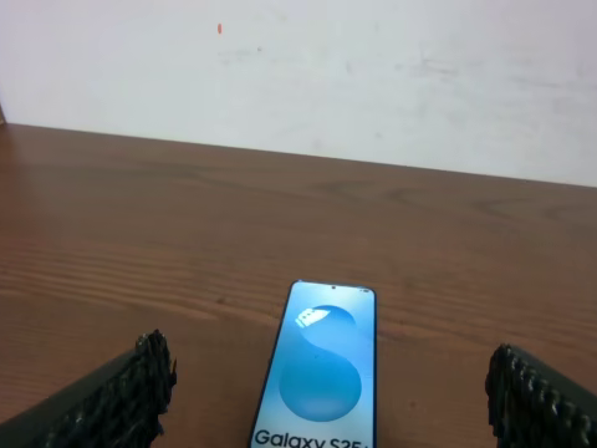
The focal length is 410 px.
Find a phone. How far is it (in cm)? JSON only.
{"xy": [317, 405], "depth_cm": 25.7}
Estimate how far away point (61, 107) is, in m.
0.604
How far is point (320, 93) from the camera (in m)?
0.568
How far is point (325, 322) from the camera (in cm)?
31.6
